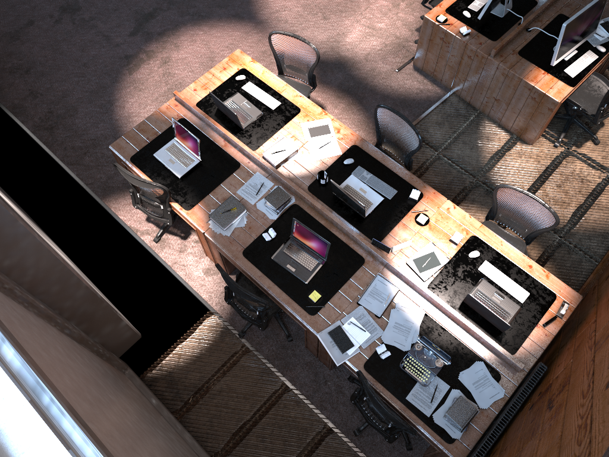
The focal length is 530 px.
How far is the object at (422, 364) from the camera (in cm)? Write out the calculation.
Edges: (417, 339), (449, 364)
Physical size ≈ 31.2 cm
Size in the image = √((449 - 417)² + (364 - 339)²) = 41 px
Distance from the camera = focal length × physical size / size in the image = 530 × 31.2 / 41 = 403.3 cm
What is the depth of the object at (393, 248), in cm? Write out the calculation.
Edges: (371, 243), (410, 245)
Physical size ≈ 33.3 cm
Size in the image = √((410 - 371)² + (245 - 243)²) = 39 px
Distance from the camera = focal length × physical size / size in the image = 530 × 33.3 / 39 = 452.5 cm
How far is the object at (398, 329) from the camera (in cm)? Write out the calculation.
Edges: (405, 312), (393, 345)
Physical size ≈ 28.5 cm
Size in the image = √((405 - 393)² + (345 - 312)²) = 35 px
Distance from the camera = focal length × physical size / size in the image = 530 × 28.5 / 35 = 431.6 cm
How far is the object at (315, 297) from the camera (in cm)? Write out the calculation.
Edges: (318, 292), (311, 300)
Physical size ≈ 9.3 cm
Size in the image = √((318 - 311)² + (300 - 292)²) = 11 px
Distance from the camera = focal length × physical size / size in the image = 530 × 9.3 / 11 = 448.1 cm
